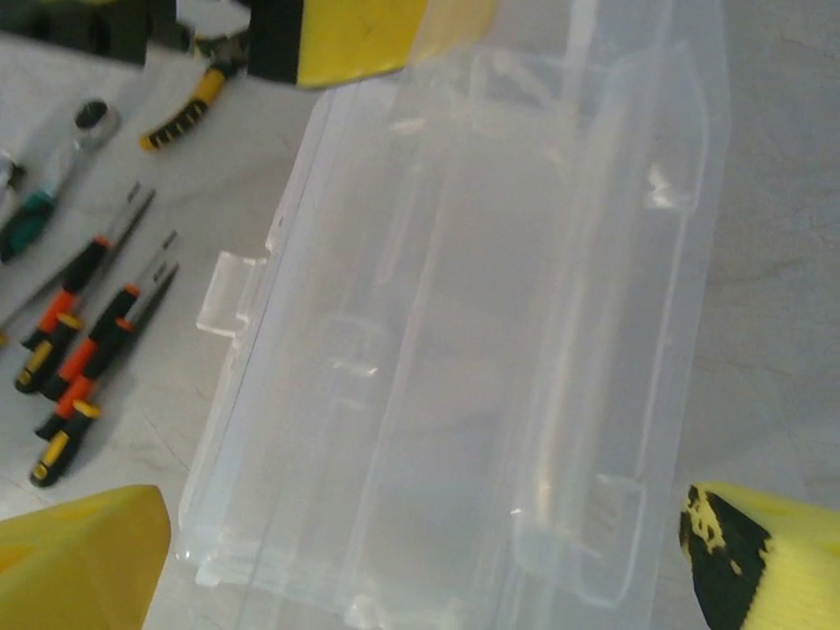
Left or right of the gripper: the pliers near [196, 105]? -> Left.
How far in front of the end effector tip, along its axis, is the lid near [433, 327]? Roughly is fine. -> 9 inches.
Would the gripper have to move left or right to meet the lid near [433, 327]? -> Right.
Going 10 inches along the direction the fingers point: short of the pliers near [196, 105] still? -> Yes.
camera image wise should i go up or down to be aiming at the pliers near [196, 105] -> Up.
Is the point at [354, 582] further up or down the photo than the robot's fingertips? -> Down.
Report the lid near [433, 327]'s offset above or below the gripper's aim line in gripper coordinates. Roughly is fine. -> 3 inches down.
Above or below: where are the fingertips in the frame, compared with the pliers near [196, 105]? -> Below.
